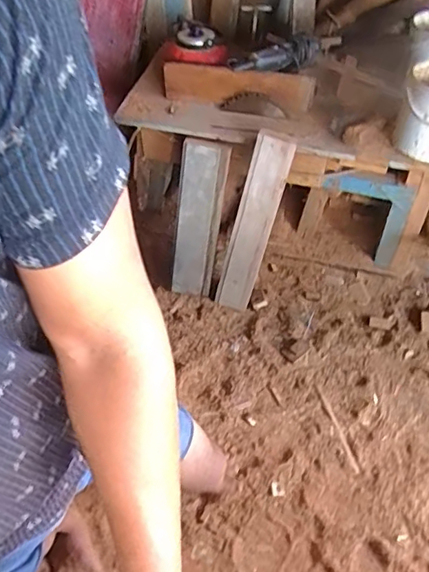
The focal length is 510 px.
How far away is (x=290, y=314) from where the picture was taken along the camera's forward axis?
5.672ft

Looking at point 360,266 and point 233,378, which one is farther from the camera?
point 360,266

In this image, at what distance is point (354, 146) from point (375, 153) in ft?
0.202

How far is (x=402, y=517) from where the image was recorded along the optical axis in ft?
4.508

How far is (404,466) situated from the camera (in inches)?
57.04

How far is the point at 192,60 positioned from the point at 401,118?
0.621 meters

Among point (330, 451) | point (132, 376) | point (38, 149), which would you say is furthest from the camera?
point (330, 451)

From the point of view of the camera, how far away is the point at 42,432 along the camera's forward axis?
409 mm

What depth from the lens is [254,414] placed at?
151.2cm

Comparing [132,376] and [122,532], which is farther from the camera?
[122,532]

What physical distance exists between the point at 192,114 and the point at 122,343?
135.0 cm

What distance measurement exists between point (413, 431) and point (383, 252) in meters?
0.583

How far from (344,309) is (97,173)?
60.55 inches

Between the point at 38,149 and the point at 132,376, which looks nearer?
the point at 38,149

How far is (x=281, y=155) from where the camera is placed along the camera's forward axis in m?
1.367

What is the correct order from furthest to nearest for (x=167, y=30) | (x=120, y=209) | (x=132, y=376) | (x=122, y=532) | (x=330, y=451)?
(x=167, y=30)
(x=330, y=451)
(x=122, y=532)
(x=132, y=376)
(x=120, y=209)

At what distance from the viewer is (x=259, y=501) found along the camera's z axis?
4.528 feet

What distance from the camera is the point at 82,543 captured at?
1.258 metres

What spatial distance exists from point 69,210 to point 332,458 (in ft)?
4.421

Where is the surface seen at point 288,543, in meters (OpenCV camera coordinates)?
(0.186, 0.651, 1.338)

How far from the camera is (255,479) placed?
1.407 m

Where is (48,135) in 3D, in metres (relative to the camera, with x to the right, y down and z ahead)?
(-0.081, -0.073, 0.245)

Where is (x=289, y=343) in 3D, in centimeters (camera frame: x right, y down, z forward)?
(23.7, 18.0, 164.3)
